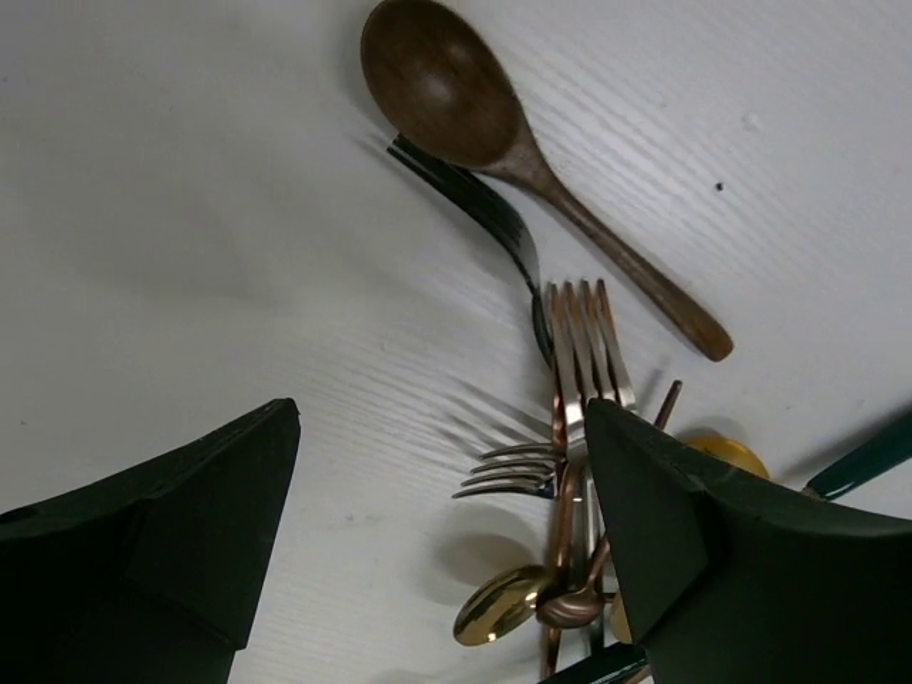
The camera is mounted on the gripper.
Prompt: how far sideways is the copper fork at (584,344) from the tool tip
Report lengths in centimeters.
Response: Right: 4.8 cm.

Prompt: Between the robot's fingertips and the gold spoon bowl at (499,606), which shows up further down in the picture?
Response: The gold spoon bowl at (499,606).

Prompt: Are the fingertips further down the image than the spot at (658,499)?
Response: No.

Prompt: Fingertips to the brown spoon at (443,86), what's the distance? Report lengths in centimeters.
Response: Approx. 8.4 cm.

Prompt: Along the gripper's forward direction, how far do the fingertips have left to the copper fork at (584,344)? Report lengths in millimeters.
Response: Approx. 39 mm.

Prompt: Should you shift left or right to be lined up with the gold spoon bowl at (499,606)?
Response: Right.

